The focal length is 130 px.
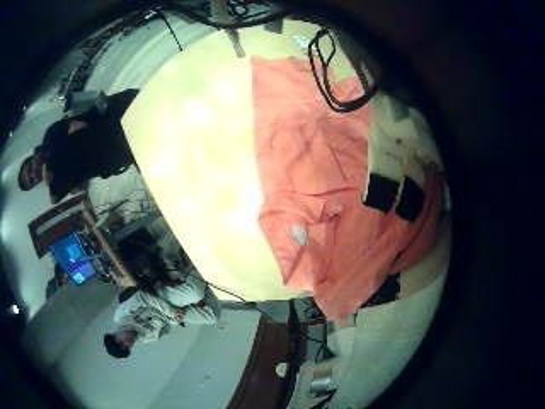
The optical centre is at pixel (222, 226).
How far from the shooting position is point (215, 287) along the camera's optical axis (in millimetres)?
436

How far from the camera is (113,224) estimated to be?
72.64 inches

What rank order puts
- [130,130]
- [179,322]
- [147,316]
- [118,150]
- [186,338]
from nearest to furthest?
[130,130], [118,150], [147,316], [179,322], [186,338]

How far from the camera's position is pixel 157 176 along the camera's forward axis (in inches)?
12.51

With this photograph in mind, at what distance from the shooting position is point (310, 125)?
0.133 m

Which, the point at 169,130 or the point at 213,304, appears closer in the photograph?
the point at 169,130

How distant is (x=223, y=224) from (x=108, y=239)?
0.974 metres

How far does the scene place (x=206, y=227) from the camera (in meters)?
0.332

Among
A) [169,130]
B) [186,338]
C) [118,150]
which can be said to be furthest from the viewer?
[186,338]

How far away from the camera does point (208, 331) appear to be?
152.1 centimetres

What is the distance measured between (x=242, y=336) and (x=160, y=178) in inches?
74.34

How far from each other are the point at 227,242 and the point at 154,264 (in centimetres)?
213.9

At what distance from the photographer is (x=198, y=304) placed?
1.151m

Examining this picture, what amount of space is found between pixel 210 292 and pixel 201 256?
1.057 meters

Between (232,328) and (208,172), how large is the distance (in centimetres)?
195.5

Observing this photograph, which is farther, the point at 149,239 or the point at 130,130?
the point at 149,239

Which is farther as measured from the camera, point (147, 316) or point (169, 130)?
point (147, 316)

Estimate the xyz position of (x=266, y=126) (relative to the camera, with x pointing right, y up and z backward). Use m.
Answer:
(0.070, 0.159, -0.163)

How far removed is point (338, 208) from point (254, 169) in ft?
0.518

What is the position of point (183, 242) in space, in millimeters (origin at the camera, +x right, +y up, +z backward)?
(-128, -52, -399)

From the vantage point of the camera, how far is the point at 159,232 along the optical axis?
1.723 meters

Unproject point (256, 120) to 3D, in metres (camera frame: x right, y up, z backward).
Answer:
(0.054, 0.172, -0.163)

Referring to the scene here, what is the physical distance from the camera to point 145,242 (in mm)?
1842
